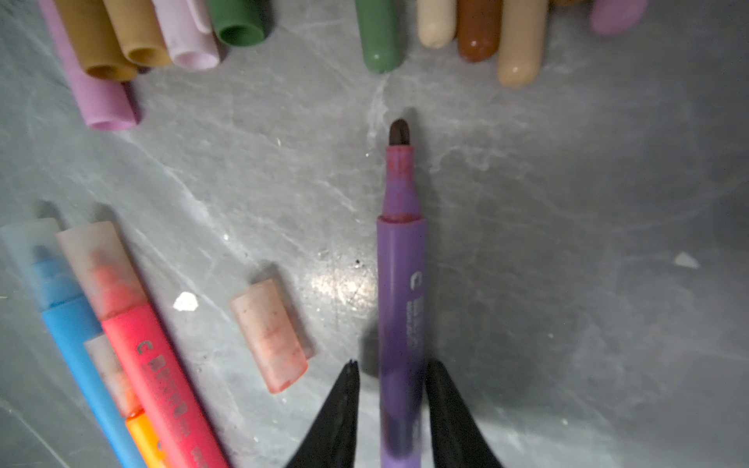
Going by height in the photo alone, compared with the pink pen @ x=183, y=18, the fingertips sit lower.
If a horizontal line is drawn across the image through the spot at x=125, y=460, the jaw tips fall above it.
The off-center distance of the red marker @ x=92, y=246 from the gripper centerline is 0.118 meters to the left.
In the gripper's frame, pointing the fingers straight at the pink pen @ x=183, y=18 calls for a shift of 0.058 meters to the left and 0.103 meters up.
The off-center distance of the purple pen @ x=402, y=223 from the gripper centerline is 0.004 meters to the right.
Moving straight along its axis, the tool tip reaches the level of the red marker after 0.029 meters.
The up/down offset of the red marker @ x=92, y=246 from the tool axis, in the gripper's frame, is 0.034 meters up.
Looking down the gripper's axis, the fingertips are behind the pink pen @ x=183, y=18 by 0.030 meters.
